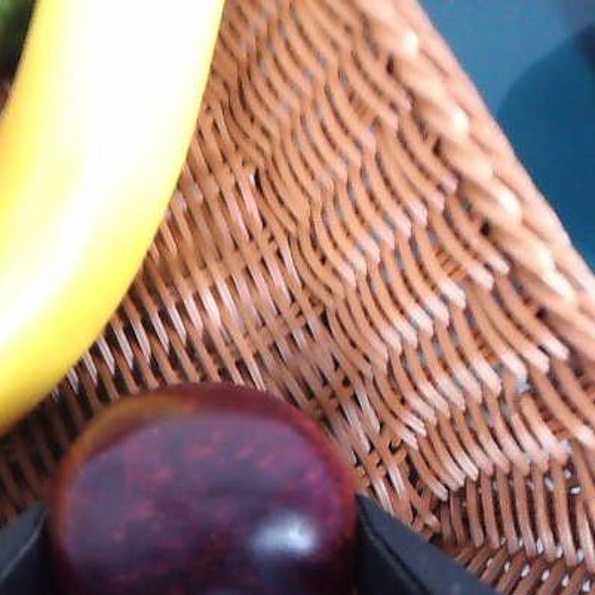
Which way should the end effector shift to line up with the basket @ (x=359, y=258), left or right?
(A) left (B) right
B
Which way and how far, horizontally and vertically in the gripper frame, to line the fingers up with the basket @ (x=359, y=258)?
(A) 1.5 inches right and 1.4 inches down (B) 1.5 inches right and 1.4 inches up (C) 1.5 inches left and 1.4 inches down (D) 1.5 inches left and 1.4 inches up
B
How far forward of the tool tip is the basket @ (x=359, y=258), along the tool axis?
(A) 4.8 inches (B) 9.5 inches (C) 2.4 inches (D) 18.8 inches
C
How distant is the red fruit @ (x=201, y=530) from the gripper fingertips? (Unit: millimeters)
21 millimeters
